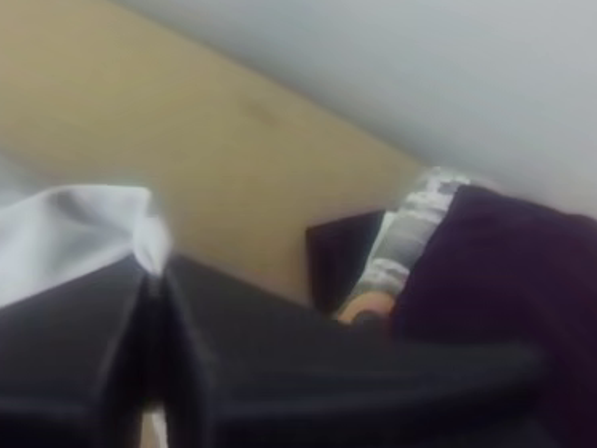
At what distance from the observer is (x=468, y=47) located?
487 millimetres

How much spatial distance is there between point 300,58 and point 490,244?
0.336 metres

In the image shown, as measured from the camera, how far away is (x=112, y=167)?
305 millimetres

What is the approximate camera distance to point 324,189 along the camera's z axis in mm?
383

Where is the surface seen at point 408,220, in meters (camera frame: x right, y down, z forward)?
(0.065, -0.001, 0.318)

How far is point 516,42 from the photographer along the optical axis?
47.7cm

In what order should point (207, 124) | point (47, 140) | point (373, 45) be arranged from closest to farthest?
1. point (47, 140)
2. point (207, 124)
3. point (373, 45)

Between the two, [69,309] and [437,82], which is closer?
[69,309]

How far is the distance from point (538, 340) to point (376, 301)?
0.085 m

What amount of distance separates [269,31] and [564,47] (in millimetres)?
294

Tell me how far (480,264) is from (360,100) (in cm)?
34.6

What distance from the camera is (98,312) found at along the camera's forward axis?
6.6cm

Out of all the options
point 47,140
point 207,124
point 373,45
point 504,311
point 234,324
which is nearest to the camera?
point 234,324

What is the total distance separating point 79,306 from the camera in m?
0.068

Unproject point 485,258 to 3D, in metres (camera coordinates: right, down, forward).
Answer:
(0.083, 0.017, 0.234)

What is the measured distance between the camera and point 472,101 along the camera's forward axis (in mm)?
532

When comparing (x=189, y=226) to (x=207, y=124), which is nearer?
(x=189, y=226)

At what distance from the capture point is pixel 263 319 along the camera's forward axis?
65mm

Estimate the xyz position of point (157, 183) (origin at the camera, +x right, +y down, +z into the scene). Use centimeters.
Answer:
(-8.2, -2.4, 31.5)

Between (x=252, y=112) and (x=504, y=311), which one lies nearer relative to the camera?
(x=504, y=311)

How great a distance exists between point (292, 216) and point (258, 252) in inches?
1.60

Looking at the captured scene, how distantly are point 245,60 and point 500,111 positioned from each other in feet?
0.881

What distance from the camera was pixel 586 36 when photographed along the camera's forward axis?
0.461 meters
